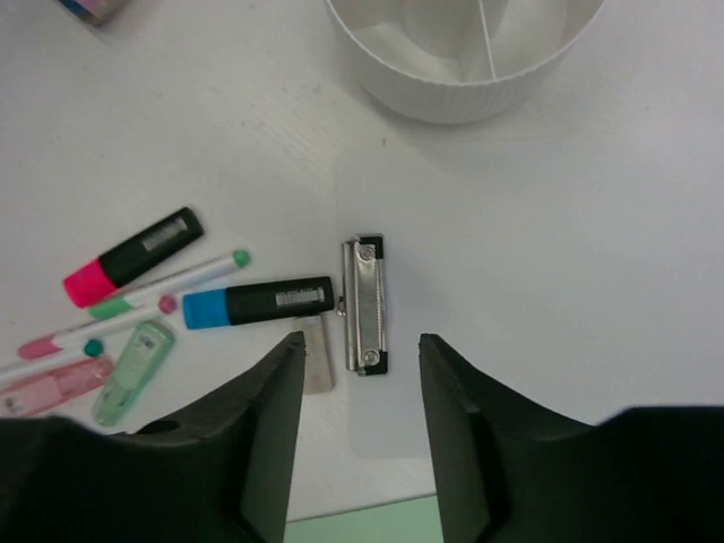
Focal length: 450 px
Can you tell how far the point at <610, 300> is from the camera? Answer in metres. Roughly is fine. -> Its depth is about 0.30 m.
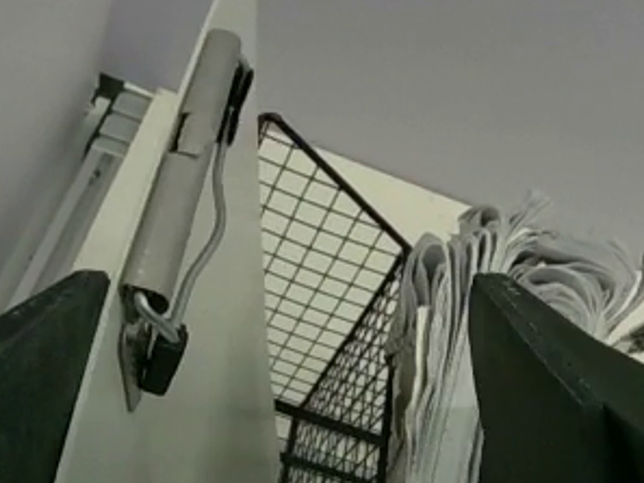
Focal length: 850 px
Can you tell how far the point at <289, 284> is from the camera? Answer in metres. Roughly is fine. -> Its depth is about 0.59 m.
